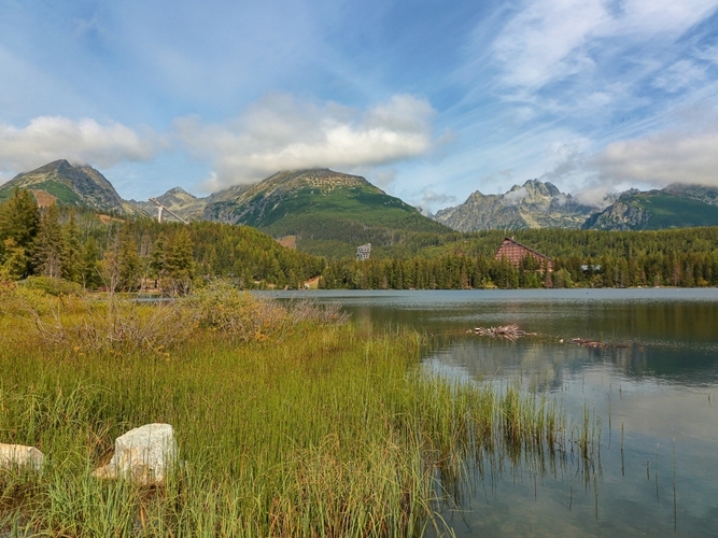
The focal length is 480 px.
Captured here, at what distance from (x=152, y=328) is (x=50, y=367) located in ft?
16.2

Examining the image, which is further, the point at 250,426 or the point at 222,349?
the point at 222,349

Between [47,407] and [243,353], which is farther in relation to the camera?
[243,353]

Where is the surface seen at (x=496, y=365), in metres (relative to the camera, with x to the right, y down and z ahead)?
(6.50, 4.56, 22.49)

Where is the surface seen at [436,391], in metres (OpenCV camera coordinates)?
(2.09, 3.30, 12.86)

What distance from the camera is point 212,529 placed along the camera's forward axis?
495 centimetres

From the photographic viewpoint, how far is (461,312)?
58.4 m

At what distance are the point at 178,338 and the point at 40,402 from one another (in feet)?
28.8

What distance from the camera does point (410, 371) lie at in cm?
1818

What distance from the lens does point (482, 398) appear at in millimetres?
13578

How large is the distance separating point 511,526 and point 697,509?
3554mm

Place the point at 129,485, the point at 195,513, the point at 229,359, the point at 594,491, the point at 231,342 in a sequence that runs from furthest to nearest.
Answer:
the point at 231,342, the point at 229,359, the point at 594,491, the point at 129,485, the point at 195,513

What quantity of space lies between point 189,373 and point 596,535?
942cm

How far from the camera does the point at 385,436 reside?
9.72 metres

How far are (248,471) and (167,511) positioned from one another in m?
1.22

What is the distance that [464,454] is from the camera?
1065cm

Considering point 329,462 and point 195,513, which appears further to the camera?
point 329,462

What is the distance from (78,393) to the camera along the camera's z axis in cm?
940

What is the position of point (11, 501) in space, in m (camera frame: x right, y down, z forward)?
(-4.73, 3.18, 6.50)

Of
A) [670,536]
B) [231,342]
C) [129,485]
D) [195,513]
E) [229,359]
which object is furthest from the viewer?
[231,342]

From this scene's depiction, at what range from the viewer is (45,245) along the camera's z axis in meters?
62.5

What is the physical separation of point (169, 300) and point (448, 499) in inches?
684

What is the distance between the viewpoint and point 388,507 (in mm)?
6887
